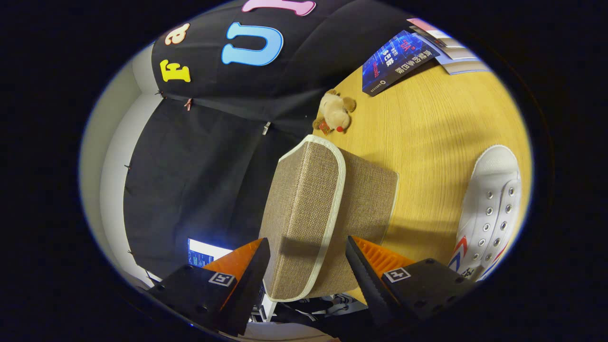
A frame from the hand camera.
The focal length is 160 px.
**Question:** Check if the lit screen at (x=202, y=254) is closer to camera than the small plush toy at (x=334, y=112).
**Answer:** no

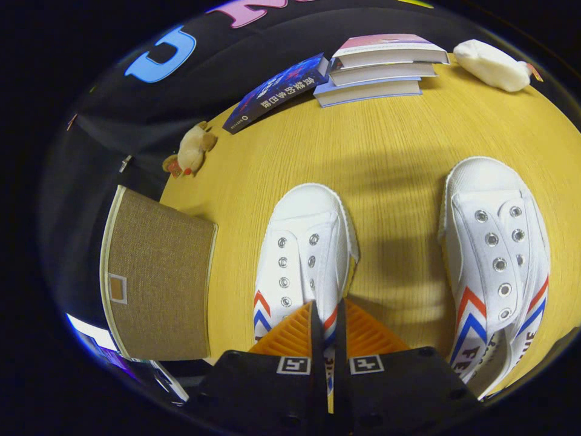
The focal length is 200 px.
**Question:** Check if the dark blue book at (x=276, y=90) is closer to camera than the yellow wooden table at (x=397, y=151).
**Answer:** no

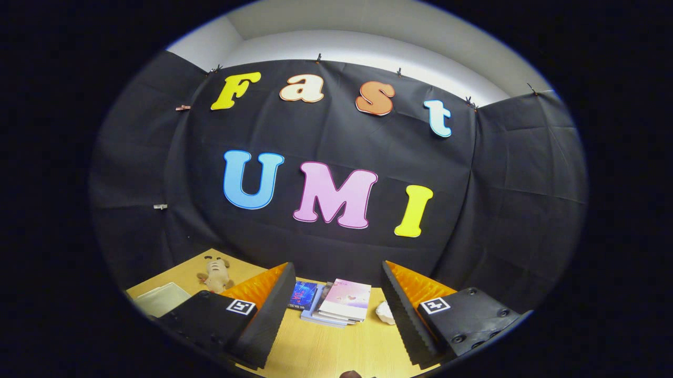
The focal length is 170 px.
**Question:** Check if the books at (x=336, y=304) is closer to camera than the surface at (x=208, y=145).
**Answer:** yes

